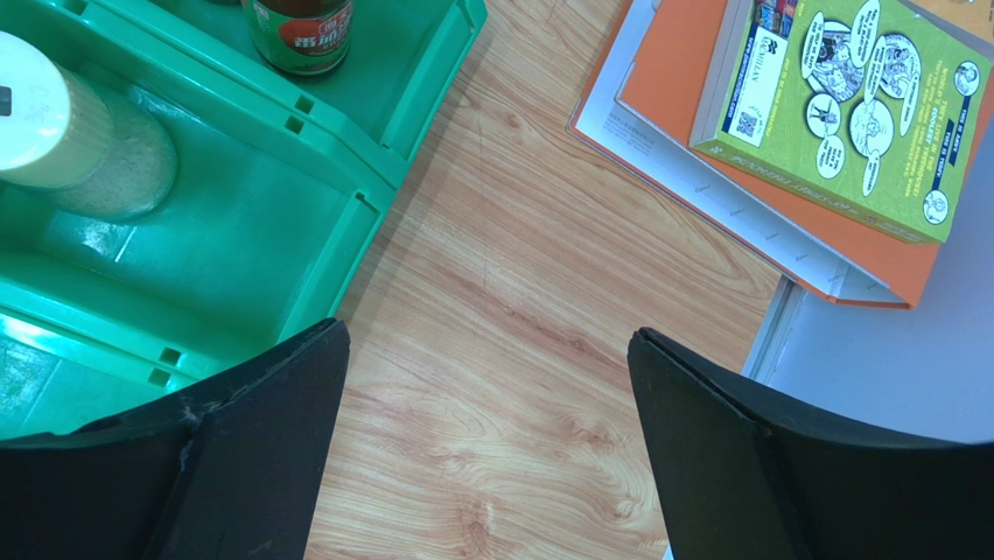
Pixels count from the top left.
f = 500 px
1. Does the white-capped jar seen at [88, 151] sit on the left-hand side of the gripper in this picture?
Yes.
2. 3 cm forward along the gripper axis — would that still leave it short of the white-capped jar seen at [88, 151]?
Yes.
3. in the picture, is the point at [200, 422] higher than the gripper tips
No.
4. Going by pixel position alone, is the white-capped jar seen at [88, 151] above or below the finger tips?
Above.
